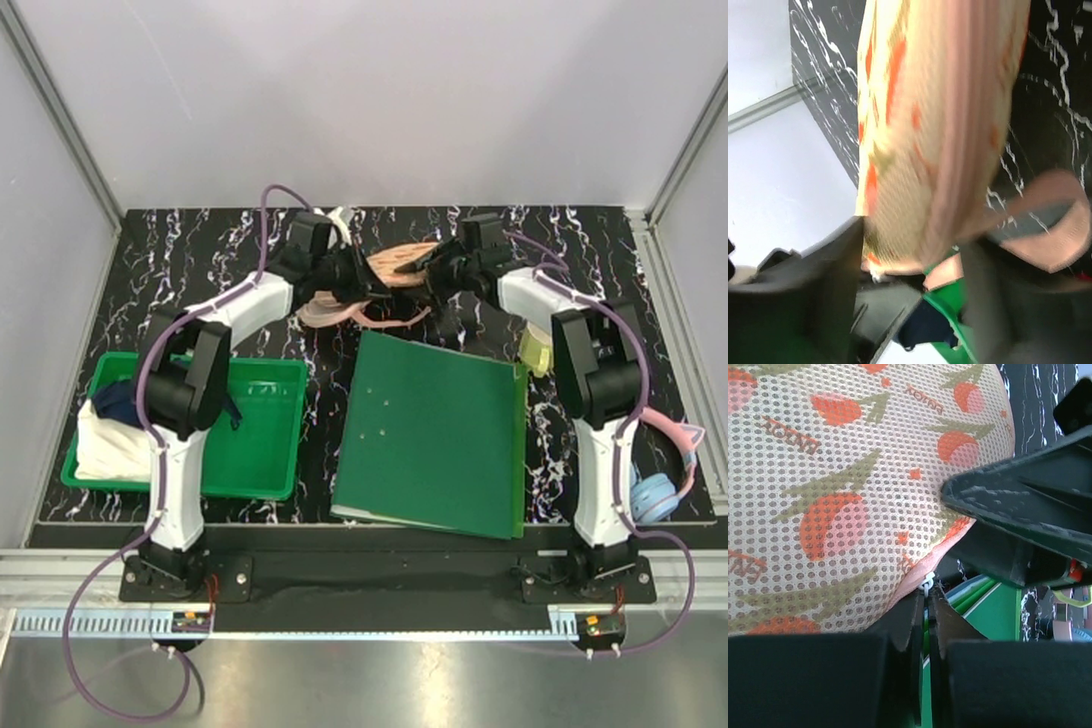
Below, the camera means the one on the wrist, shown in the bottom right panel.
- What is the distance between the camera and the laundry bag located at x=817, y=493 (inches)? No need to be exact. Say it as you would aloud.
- Four inches
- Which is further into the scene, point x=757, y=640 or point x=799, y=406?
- Point x=799, y=406
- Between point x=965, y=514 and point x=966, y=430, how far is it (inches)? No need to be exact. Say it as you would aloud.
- Two inches
